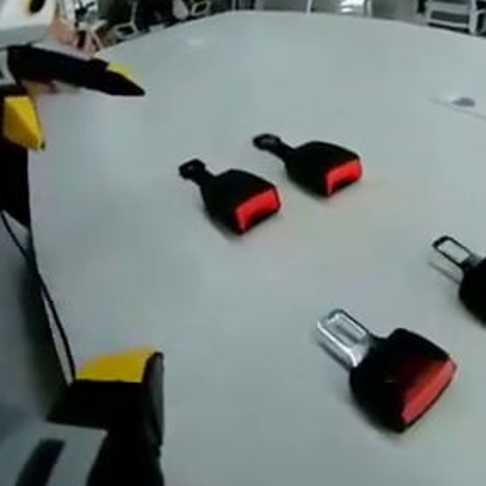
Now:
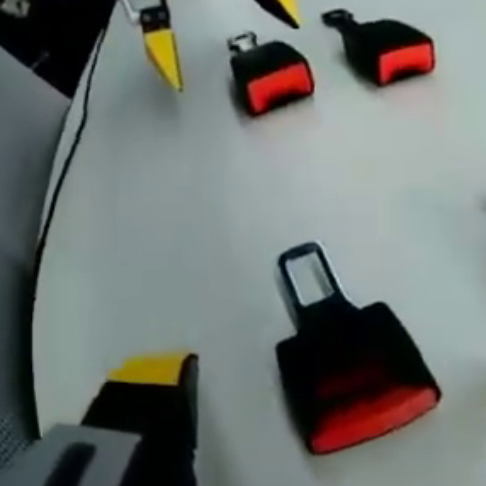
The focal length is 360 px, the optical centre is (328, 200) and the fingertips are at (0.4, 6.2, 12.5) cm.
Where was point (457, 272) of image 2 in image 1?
[425, 304]
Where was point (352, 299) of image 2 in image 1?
[378, 334]
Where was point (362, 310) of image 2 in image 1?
[388, 336]
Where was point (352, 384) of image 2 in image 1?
[404, 376]
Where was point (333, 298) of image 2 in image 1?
[367, 336]
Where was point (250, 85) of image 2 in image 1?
[236, 211]
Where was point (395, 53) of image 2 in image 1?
[335, 171]
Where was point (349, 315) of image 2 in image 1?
[383, 340]
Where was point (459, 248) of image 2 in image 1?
[421, 290]
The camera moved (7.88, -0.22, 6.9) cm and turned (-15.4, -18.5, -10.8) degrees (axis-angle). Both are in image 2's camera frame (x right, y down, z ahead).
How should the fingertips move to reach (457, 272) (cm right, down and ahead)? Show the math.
Match in image 1: (425, 304)
Lens distortion: small
Without the rotation = (425, 304) rotated by (15.4, 18.5, 10.8) degrees = (542, 241)
Disparity in x = 542 - 457 = 85 px
Pixels from centre = 542 - 328 = 214 px
Depth = (focal length * move right - pixels from centre * move ahead) / disparity = (360 * 7.88 - 214 * 6.9) / 85 = (2836.8 - 1476.6) / 85 = 1360.2 / 85 = 16.0 cm
Right of the camera: about 6.1 cm
Down from the camera: about 3.4 cm
Offset = (right, down, depth) - fingertips = (6.1, 3.4, 16.0) - (0.4, 6.2, 12.5) = (5.7, -2.8, 3.5) cm
Would the fingertips close on that exact spot? no
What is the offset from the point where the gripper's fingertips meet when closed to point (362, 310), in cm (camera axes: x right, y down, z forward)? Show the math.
Match in image 1: (388, 336)
Lens distortion: small
Without the rotation = (388, 336) rotated by (15.4, 18.5, 10.8) degrees = (490, 261)
Disparity in x = 490 - 362 = 128 px
Pixels from centre = 490 - 328 = 162 px
Depth = (focal length * move right - pixels from centre * move ahead) / disparity = (360 * 7.88 - 162 * 6.9) / 128 = (2836.8 - 1117.8) / 128 = 1719 / 128 = 13.4 cm
Right of the camera = (x - centre x) * depth / focal length = (362 - 328) * 13.4 / 360 = 1.3 cm
Down from the camera = (y - centre y) * depth / focal length = (310 - 200) * 13.4 / 360 = 4.1 cm
Offset = (right, down, depth) - fingertips = (1.3, 4.1, 13.4) - (0.4, 6.2, 12.5) = (0.9, -2.1, 0.9) cm
Would the fingertips close on that exact spot? no
